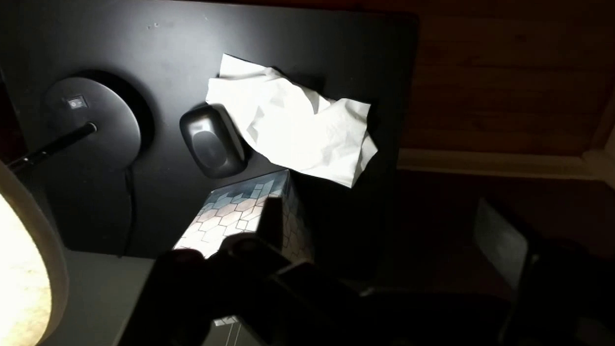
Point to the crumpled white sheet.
(297, 122)
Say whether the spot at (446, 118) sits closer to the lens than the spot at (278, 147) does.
No
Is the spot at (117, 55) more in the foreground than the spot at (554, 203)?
Yes
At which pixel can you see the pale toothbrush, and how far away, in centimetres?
The camera can't see the pale toothbrush from here.
